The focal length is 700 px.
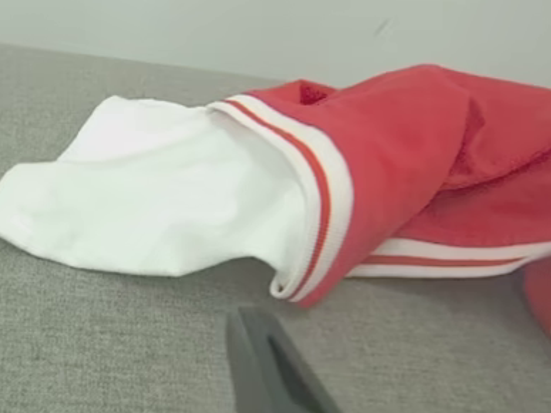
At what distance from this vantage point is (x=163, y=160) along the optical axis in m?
0.27

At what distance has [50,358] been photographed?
0.19 metres

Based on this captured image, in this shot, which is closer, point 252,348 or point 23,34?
point 252,348

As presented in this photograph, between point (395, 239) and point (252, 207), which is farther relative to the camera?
point (395, 239)

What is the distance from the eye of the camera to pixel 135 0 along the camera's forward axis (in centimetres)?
60.4

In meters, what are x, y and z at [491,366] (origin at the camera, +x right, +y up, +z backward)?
(0.071, -0.055, -0.253)

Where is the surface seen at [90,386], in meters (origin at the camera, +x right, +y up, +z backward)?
(-0.052, -0.052, -0.191)

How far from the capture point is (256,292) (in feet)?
0.81

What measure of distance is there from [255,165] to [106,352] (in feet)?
0.29

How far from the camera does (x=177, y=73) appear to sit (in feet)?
1.45

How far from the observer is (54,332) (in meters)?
0.20

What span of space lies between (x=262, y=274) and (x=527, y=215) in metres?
0.09

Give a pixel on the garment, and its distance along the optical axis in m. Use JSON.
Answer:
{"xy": [518, 165], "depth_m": 0.277}

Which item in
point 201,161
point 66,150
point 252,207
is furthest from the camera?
point 66,150

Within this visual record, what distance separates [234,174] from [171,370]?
3.10 inches

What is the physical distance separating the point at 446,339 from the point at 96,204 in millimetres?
130

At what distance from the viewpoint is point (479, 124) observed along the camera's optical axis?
0.928 feet

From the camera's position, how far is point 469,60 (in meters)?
0.70
